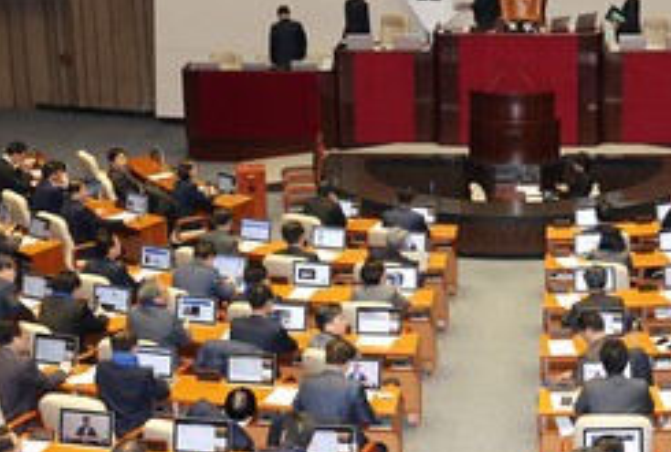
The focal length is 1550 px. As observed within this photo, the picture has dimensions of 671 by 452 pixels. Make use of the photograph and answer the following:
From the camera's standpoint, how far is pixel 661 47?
21143 mm

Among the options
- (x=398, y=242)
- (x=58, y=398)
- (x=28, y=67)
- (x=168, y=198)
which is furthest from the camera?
(x=28, y=67)

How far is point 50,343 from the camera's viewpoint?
488 inches

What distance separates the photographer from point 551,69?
20849 millimetres

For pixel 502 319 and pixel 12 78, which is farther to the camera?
pixel 12 78

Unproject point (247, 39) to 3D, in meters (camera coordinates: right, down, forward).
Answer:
(-1.37, -2.94, 24.74)

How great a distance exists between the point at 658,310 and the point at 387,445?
3347mm

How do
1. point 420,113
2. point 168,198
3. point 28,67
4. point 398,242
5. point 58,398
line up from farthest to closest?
point 28,67 → point 420,113 → point 168,198 → point 398,242 → point 58,398

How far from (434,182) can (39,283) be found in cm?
688

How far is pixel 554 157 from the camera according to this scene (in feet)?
64.2

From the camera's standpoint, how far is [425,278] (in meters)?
15.0

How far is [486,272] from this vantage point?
17.2m

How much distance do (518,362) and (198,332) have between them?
3.11 meters

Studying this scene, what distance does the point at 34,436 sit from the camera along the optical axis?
11.1 metres

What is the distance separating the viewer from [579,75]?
20.9m

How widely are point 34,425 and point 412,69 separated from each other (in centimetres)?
1070

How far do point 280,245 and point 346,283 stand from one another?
1.47 meters

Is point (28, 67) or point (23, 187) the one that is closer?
point (23, 187)

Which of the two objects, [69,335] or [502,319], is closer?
[69,335]

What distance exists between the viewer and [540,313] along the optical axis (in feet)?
51.6

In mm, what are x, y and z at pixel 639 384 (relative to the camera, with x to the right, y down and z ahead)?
(2022, 1062, 10209)

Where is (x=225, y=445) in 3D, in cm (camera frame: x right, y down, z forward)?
(-71, 143, 1030)

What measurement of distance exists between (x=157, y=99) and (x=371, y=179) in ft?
21.6
